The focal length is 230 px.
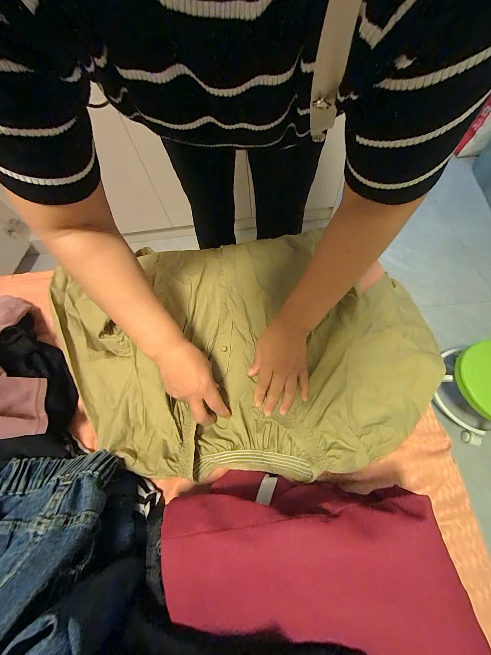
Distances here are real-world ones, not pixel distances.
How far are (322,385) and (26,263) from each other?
1.680 meters

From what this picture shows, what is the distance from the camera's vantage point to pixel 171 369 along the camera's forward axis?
0.324 metres

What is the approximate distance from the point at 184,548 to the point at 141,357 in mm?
260

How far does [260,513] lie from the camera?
22.4 centimetres

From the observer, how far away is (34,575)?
201 millimetres

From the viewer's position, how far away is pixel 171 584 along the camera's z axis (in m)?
0.218

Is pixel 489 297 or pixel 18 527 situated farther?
pixel 489 297

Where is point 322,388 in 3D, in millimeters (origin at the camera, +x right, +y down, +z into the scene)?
(124, 99, 365)

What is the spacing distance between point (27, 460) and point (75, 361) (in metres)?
0.160

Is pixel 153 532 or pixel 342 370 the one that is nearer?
pixel 153 532

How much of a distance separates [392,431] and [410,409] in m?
0.054

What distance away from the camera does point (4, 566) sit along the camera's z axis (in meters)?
0.223

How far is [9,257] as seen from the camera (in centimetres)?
117.4

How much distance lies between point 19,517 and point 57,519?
10.1 cm

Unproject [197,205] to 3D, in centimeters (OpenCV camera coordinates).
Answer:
(-13.7, -35.0, 64.5)

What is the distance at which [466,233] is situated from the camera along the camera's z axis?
46.46 inches

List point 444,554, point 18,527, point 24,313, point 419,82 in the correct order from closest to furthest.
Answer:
point 419,82
point 444,554
point 18,527
point 24,313

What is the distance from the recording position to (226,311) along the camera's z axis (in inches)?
17.36

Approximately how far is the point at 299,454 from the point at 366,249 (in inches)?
11.83

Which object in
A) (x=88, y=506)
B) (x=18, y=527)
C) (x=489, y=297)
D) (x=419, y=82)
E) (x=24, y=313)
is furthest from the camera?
(x=489, y=297)

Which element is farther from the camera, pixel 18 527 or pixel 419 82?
pixel 18 527

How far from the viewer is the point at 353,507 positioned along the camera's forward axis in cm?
21.3

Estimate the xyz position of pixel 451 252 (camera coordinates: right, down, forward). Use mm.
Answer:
(1066, -390, 1167)
